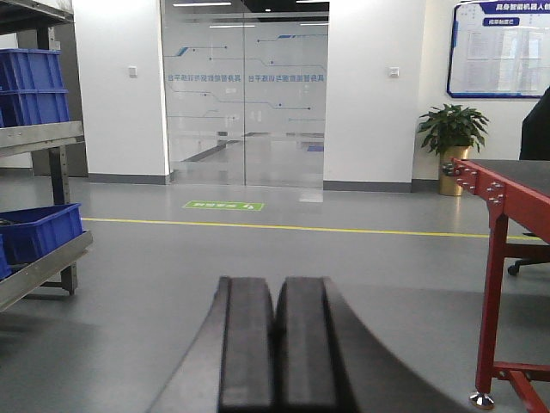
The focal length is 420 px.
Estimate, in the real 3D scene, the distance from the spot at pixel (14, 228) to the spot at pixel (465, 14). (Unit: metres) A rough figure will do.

About 4.45 metres apart.

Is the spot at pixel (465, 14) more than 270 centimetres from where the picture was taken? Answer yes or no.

Yes.

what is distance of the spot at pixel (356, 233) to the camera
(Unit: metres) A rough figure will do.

Close to 3.18 metres.

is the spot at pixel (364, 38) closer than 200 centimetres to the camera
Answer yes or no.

No.

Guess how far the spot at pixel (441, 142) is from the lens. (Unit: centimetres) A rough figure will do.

434 centimetres, roughly.

